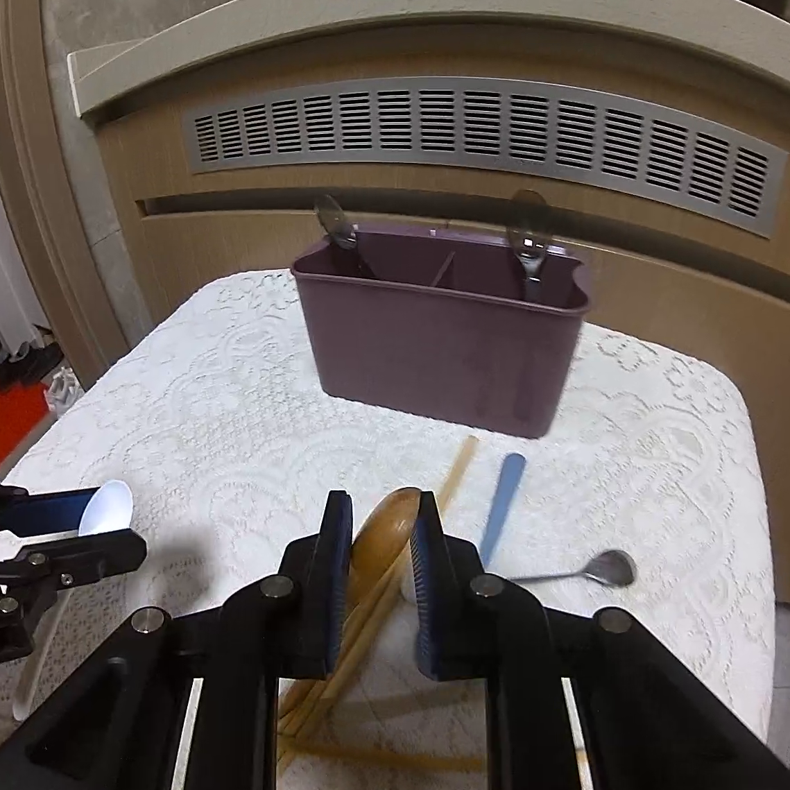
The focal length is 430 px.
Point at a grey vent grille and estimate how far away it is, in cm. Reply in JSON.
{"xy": [651, 150], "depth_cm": 23.8}
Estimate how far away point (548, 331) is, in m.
0.222
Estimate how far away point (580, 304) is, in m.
0.227
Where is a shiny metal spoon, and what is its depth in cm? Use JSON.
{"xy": [612, 567], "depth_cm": 20.2}
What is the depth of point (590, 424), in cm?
28.4
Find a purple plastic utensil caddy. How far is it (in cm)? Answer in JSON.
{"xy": [443, 338], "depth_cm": 25.1}
